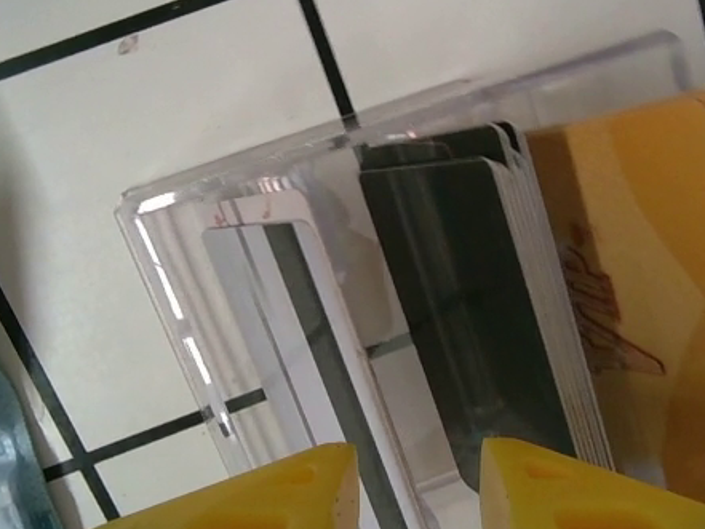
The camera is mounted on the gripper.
Q1. quick q: the spot at (229, 269) under 37 cm from the cam?
A1. yes

Q2. Where along the depth axis is the spot at (470, 190), counting from the camera (cm)?
A2. Somewhere near 10.4 cm.

Q3. Please identify which of the spot at (143, 521) and the spot at (157, 3) is nearest the camera.
A3. Pretty sure it's the spot at (143, 521).

Q4. Report the depth value at the spot at (595, 230). Measure in cm.
A4. Its depth is about 11.4 cm.

